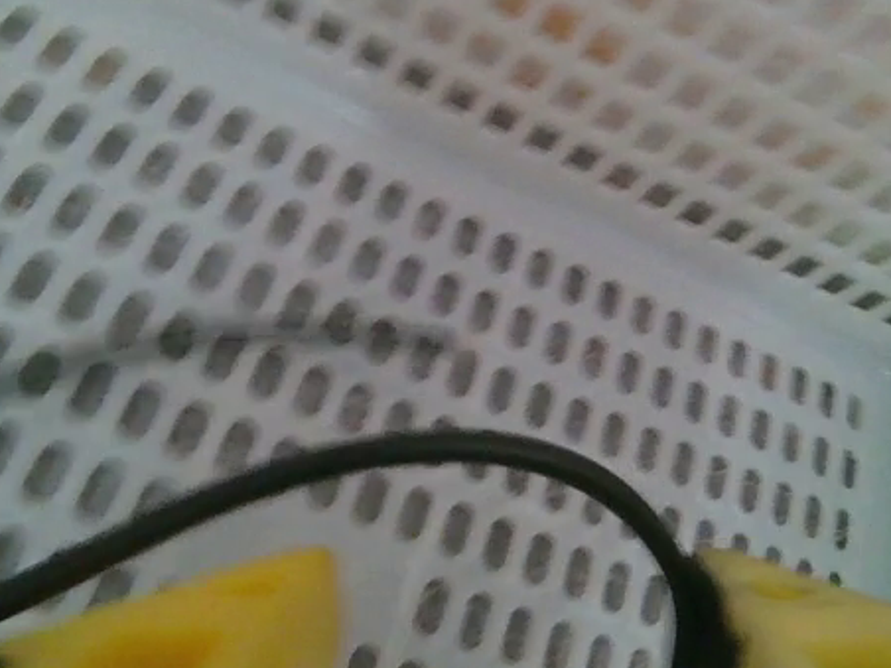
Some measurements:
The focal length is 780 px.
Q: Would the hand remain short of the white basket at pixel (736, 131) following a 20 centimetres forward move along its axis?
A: No.
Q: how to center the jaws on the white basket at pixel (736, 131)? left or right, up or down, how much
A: Right 4.9 centimetres, then up 3.3 centimetres.
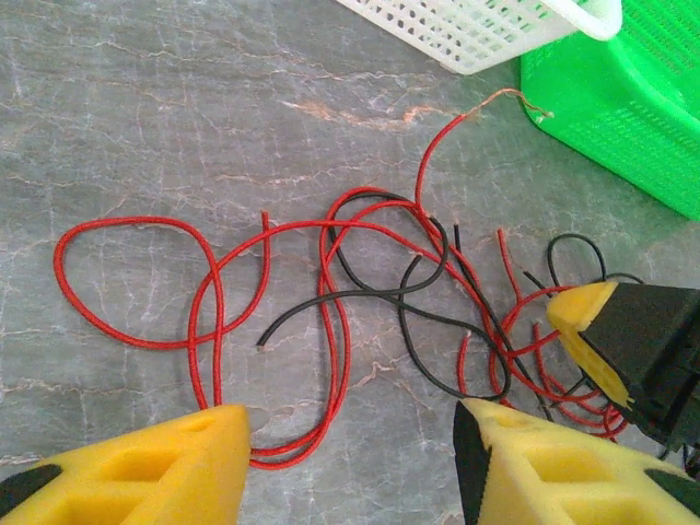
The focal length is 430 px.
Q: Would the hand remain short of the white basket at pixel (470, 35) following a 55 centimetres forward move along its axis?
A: No.
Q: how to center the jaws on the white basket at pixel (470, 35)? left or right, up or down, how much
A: Right 8.1 centimetres, then up 8.5 centimetres.
